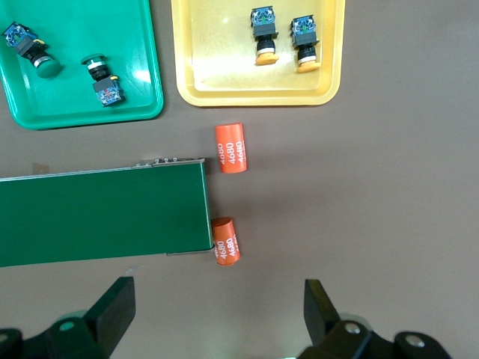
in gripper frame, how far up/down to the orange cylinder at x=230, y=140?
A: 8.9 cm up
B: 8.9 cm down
A: 8.9 cm up
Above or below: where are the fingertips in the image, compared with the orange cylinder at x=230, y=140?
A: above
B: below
B: below
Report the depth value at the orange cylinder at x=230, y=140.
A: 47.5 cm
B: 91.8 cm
A: 47.5 cm
